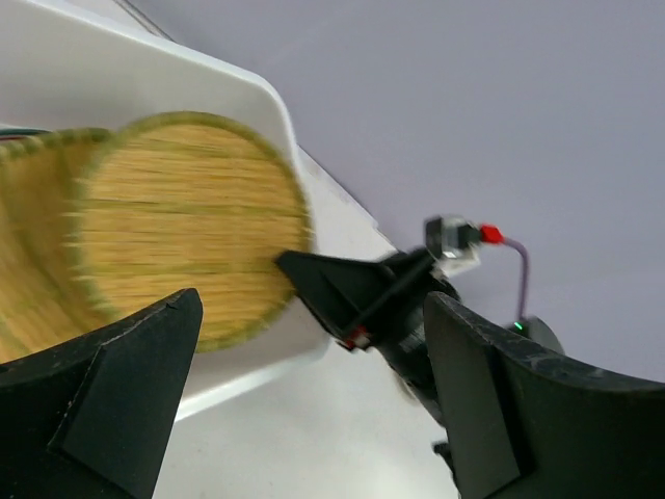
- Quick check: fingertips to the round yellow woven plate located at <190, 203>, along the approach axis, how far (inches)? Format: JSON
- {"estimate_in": 5.5}
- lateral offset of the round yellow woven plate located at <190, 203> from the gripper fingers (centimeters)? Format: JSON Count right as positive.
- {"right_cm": -9.6}
